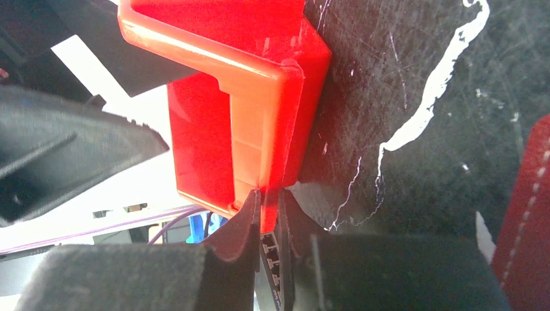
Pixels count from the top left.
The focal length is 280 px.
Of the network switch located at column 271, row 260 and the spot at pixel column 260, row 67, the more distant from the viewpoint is the network switch located at column 271, row 260.
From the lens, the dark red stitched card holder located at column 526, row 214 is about 2.0 inches away.
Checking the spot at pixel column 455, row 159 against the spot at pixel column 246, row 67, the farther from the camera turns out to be the spot at pixel column 246, row 67.
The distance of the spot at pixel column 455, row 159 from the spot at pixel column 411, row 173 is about 0.7 inches.
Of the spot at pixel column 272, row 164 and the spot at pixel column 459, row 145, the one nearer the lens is the spot at pixel column 459, row 145.
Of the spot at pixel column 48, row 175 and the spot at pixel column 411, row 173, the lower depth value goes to the spot at pixel column 411, row 173.
